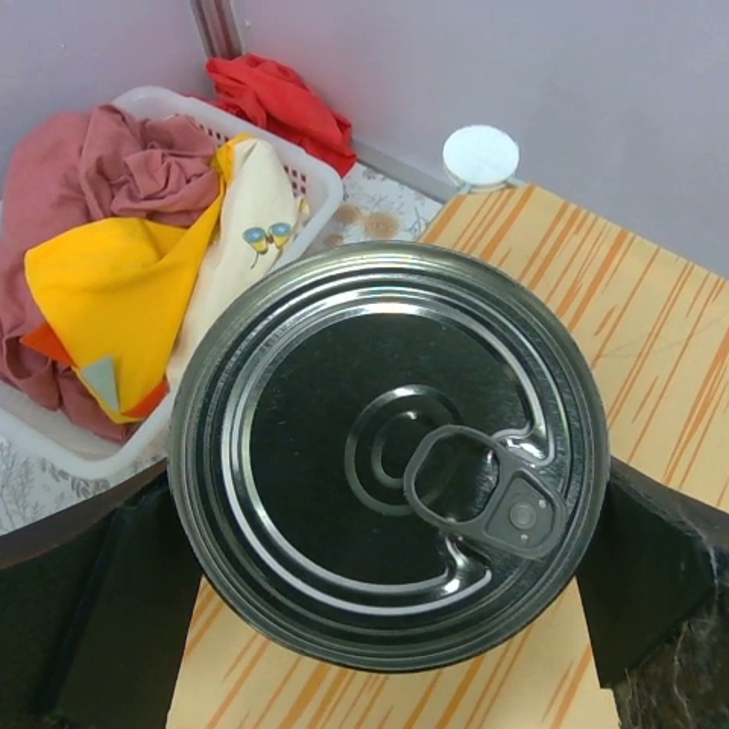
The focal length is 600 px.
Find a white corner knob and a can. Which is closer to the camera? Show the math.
White corner knob: at (479, 152), depth ≈ 27.8 cm
Can: at (388, 457), depth ≈ 12.0 cm
Comparison: 12.0 < 27.8
Closer: can
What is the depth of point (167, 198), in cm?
53.6
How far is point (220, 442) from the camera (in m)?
0.117
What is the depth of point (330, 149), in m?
0.687
